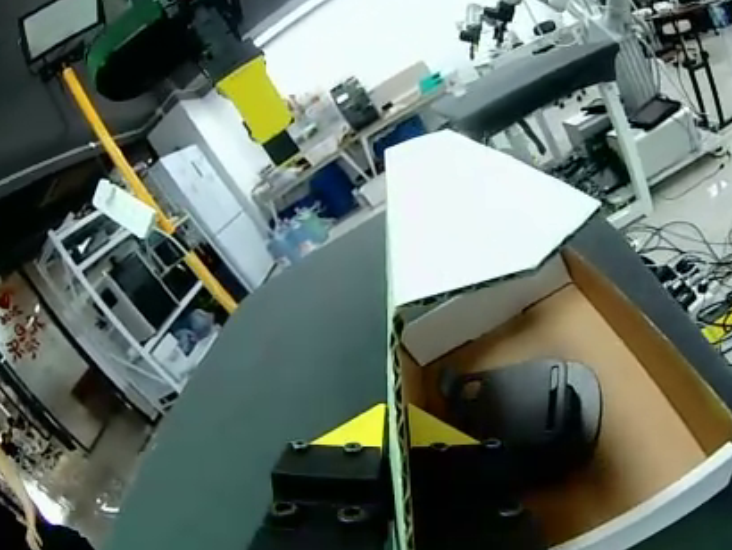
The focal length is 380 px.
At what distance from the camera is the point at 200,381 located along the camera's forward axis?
586mm

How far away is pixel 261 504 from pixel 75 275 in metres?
3.074

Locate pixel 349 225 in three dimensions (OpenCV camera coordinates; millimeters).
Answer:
(-190, -542, 4143)

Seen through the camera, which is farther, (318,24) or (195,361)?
(318,24)

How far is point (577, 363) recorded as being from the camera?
0.574ft

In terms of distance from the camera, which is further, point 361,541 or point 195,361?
point 195,361

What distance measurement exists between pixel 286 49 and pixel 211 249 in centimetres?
275.1

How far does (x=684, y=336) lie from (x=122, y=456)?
4023 mm

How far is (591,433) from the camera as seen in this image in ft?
0.476

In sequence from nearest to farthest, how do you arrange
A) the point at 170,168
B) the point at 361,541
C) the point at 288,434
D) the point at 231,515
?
the point at 361,541
the point at 231,515
the point at 288,434
the point at 170,168

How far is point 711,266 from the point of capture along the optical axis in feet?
2.846

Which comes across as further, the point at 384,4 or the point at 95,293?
the point at 384,4

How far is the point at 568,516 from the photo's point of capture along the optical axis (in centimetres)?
12.7

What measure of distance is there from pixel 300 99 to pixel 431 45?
1816 mm

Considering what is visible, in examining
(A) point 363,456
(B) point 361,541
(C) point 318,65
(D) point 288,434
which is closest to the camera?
(B) point 361,541

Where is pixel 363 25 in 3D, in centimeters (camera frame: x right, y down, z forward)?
(-9.6, -311.8, 399.1)

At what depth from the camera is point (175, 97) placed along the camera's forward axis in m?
4.234

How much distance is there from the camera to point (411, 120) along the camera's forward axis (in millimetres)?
4202

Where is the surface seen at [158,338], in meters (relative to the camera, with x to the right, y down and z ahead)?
(-1.741, 0.525, 2.776)

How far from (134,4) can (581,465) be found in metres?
0.357

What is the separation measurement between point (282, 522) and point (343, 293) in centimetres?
43.7

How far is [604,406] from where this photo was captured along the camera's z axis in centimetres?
15.9

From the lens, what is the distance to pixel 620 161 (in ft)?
4.718
